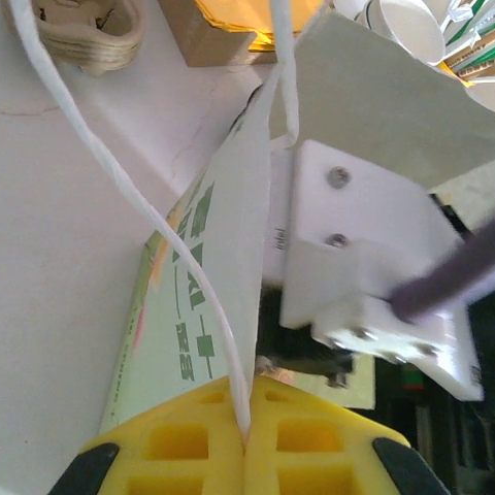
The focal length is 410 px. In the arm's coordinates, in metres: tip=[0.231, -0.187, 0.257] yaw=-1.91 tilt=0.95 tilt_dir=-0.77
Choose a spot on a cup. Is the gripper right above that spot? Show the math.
Cup: at (404, 21)
Spot straight below the gripper: (76, 406)
Gap right in the picture ≈ 0.216 m
Gap up in the picture ≈ 0.328 m
Picture right, in the arm's axes = (cos(yaw), sin(yaw)) = (cos(-1.91), sin(-1.91)) = (-0.333, -0.943)
Picture up, in the arm's axes = (-sin(yaw), cos(yaw)) = (0.943, -0.333)
Move = gap right × picture right + gap up × picture up = 0.216 × (-0.333, -0.943) + 0.328 × (0.943, -0.333) = (0.237, -0.313) m
Target = tip + move = (0.231, -0.187) + (0.237, -0.313) = (0.468, -0.500) m
Length of the move = √(0.237² + (-0.313)²) = 0.393 m
Lined up (within 0.02 m)? 0.393 ≥ 0.02, so no
